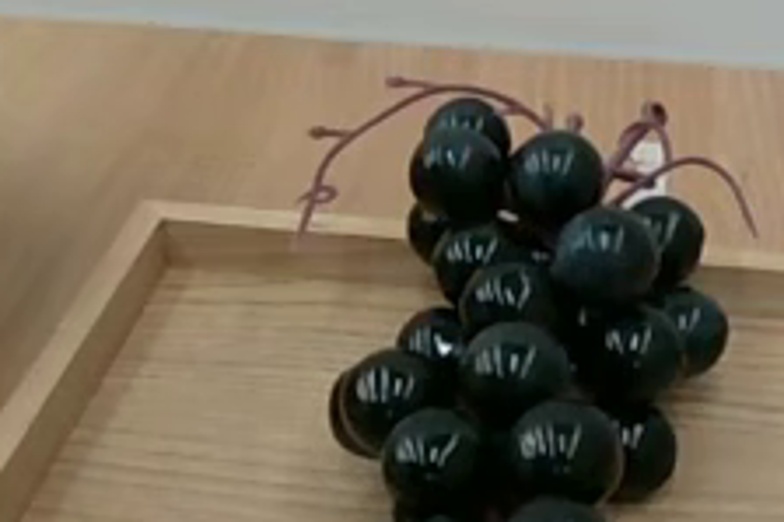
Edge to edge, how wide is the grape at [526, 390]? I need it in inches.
0.8
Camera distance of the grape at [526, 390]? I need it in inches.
9.9
